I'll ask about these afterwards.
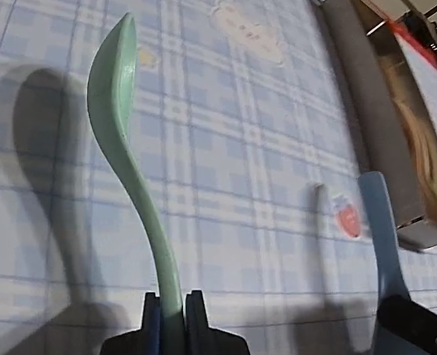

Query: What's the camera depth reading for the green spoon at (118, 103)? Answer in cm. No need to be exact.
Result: Around 12 centimeters
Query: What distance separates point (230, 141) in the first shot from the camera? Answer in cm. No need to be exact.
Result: Around 22 centimeters
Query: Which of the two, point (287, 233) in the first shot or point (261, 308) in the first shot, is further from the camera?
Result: Point (287, 233) in the first shot
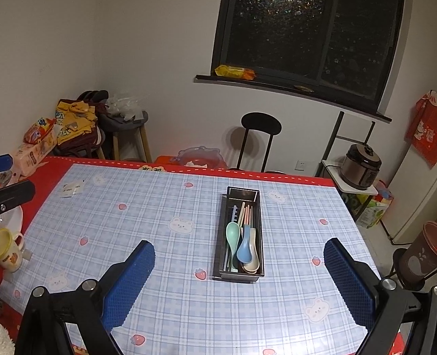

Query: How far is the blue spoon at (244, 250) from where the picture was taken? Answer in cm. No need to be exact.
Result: Around 46 centimeters
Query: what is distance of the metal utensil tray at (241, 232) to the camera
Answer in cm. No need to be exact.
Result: Around 52 centimeters
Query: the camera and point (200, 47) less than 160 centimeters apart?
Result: Yes
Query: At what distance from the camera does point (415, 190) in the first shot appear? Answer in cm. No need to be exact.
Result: Around 26 centimeters
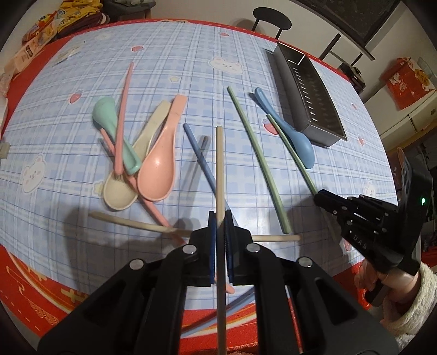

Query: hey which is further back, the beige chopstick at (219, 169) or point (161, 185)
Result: Point (161, 185)
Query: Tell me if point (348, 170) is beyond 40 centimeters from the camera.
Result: No
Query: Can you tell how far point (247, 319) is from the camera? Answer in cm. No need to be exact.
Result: Around 14 centimeters
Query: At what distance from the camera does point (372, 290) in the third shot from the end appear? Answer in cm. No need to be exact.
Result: Around 25 centimeters
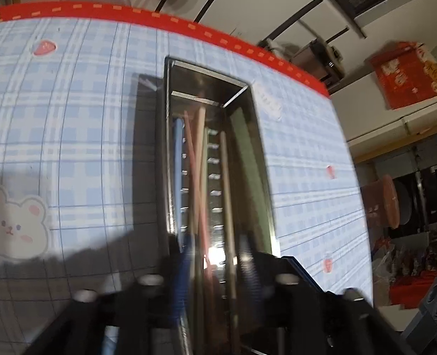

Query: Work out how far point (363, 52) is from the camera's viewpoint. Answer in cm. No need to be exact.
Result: Around 122 centimeters
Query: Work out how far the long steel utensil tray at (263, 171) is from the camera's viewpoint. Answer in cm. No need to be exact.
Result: Around 19 centimeters
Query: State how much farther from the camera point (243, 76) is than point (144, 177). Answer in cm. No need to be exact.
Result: Around 11 centimeters
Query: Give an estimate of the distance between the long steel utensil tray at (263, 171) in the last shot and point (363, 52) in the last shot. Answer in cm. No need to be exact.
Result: Around 179 centimeters
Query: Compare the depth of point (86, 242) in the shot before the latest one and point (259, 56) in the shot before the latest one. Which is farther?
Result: Point (259, 56) in the shot before the latest one
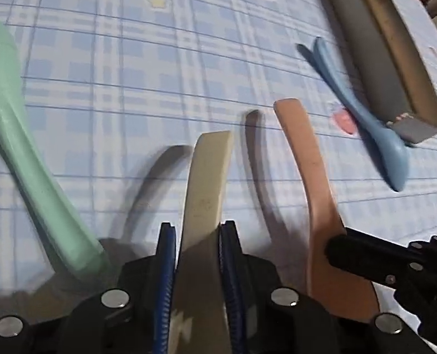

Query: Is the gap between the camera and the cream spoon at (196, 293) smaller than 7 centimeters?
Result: No
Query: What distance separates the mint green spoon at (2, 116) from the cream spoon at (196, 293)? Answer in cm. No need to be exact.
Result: Around 11 centimeters
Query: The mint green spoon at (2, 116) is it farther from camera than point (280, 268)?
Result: No
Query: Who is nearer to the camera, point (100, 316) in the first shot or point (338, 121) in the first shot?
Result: Point (100, 316) in the first shot
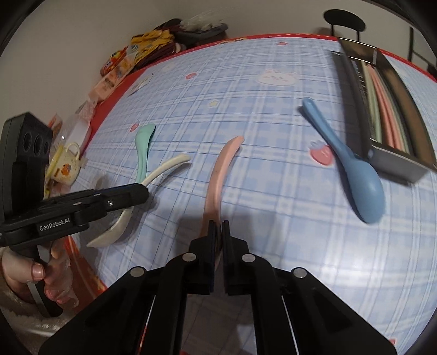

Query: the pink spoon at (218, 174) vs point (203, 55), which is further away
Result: Point (203, 55)
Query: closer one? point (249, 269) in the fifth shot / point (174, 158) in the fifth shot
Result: Point (249, 269) in the fifth shot
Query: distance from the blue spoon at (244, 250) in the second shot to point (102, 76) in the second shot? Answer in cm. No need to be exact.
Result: Around 144 centimeters
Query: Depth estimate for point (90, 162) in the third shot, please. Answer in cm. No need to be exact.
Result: Around 16 centimeters
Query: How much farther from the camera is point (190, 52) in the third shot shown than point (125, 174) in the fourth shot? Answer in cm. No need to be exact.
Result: 10 centimeters
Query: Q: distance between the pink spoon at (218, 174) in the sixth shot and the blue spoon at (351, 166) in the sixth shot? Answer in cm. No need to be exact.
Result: Around 12 centimeters
